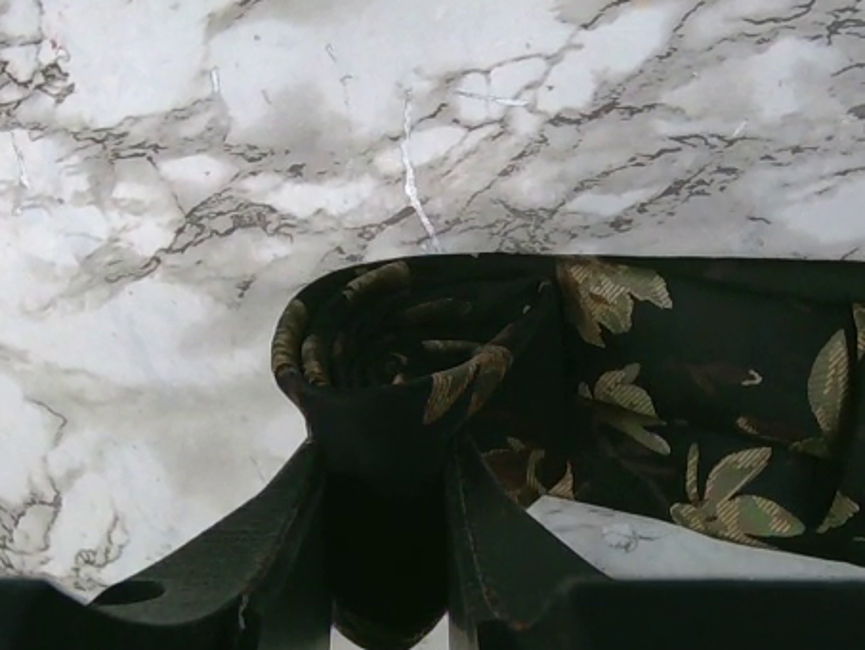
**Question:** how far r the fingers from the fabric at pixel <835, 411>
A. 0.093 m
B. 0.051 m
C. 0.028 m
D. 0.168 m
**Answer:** A

